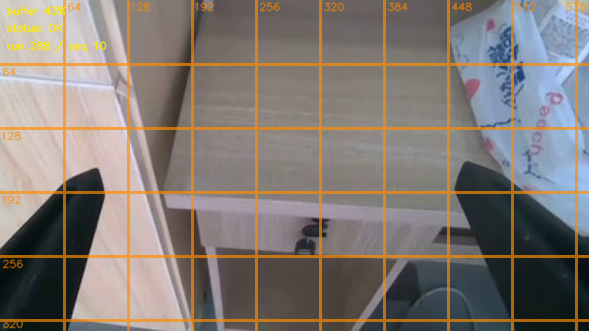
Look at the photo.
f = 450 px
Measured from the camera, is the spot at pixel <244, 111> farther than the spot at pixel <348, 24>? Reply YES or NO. NO
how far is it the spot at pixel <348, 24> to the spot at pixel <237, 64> 7.2 inches
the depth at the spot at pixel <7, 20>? 14.3 inches
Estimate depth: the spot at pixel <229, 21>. 26.5 inches
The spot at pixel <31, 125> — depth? 18.3 inches
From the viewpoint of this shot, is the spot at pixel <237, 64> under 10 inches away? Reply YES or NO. NO
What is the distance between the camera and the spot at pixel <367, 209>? 19.8 inches
